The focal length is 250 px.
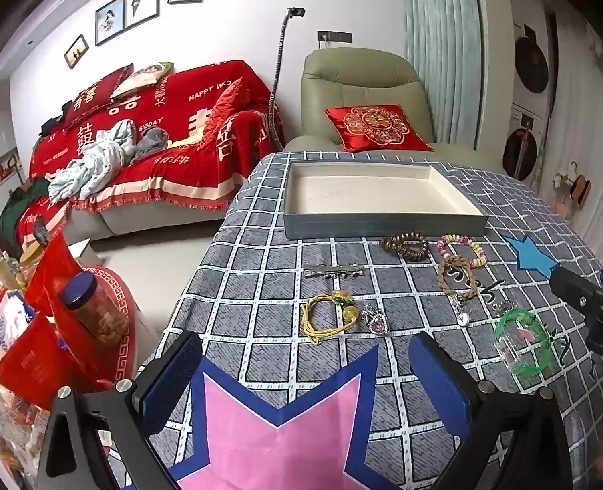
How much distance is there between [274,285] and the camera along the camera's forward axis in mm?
247

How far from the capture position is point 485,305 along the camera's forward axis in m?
0.201

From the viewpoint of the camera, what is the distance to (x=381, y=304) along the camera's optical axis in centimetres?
21.6

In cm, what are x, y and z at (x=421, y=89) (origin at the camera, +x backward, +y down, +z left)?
(-119.2, -99.2, -74.0)

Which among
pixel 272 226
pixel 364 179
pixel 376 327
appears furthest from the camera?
pixel 364 179

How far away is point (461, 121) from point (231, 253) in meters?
1.420

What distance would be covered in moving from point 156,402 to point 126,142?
1630 mm

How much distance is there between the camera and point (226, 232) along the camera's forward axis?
0.317 meters

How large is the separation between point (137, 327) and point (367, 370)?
509mm

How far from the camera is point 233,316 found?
8.51 inches

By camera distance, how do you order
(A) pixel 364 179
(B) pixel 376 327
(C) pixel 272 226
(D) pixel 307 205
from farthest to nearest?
(A) pixel 364 179, (D) pixel 307 205, (C) pixel 272 226, (B) pixel 376 327

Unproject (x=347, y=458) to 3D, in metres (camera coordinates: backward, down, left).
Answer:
(-0.112, 0.135, -0.029)

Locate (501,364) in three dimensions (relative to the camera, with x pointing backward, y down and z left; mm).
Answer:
(-145, 101, -177)

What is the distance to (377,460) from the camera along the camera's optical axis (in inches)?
4.24

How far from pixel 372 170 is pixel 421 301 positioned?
0.313 metres

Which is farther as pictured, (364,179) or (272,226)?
(364,179)

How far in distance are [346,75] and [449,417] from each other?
151.2 centimetres

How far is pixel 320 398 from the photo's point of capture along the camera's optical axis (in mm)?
150

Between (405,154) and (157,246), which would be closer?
(405,154)

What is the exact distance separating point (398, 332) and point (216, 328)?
0.527 ft

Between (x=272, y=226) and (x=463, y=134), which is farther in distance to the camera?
(x=463, y=134)

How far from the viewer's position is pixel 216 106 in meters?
1.023

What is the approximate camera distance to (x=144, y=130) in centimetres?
130.9
